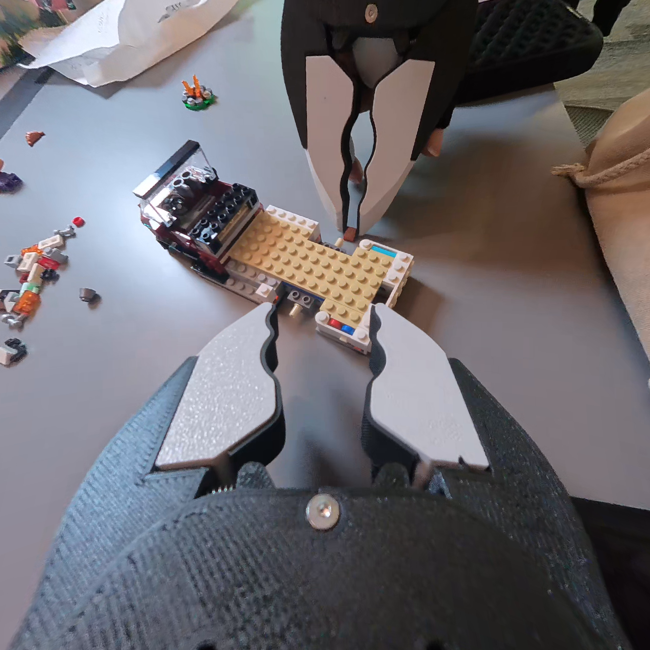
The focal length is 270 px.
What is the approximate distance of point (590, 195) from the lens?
183 millimetres

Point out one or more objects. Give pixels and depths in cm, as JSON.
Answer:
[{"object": "beige cushion", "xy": [626, 218], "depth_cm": 16.0}]

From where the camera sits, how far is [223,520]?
48 mm

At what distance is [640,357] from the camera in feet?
0.482

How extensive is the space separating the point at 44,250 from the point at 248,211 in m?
0.167

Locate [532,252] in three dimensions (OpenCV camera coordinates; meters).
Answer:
(0.136, -0.048, 0.179)

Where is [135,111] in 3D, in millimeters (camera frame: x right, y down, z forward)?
(-204, -231, 294)

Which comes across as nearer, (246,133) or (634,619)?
(634,619)

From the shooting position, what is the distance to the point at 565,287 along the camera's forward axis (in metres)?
0.167

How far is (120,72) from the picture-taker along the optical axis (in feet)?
1.028

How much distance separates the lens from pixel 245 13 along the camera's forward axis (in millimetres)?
368

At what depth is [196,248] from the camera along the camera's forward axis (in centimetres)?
17.1

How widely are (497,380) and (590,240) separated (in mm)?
120

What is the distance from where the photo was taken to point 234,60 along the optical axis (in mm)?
320

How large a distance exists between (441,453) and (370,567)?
0.030 meters

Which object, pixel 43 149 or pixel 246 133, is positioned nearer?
pixel 246 133

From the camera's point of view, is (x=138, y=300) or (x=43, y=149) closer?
(x=138, y=300)

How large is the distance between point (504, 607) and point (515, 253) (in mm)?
194
